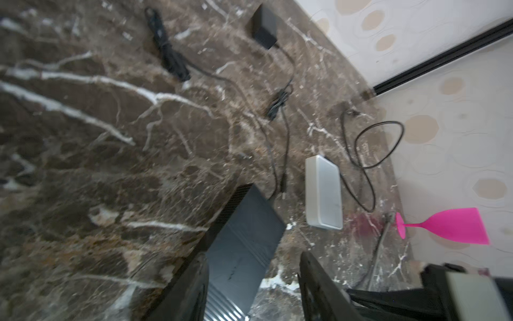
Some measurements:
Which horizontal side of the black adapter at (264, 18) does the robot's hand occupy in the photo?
left
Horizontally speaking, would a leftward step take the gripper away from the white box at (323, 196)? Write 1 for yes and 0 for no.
1
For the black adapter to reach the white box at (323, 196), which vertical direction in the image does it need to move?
down
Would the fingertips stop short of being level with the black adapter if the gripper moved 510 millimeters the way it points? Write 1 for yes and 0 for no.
0
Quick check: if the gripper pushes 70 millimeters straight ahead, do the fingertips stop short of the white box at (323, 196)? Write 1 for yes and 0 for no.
1
